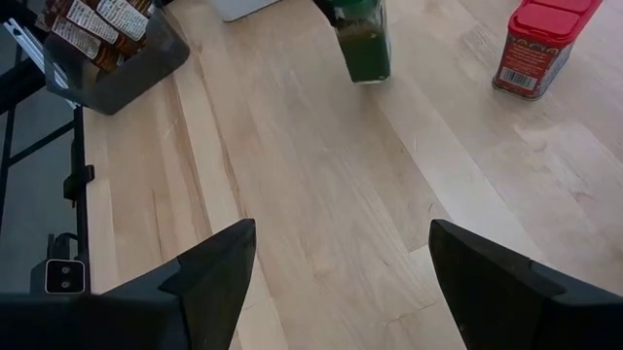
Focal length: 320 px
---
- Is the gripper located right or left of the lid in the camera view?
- left
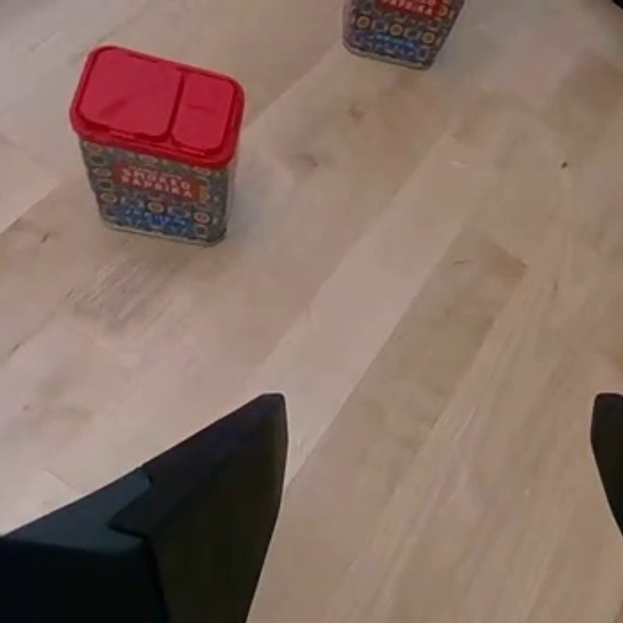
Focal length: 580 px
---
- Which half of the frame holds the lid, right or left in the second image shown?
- left
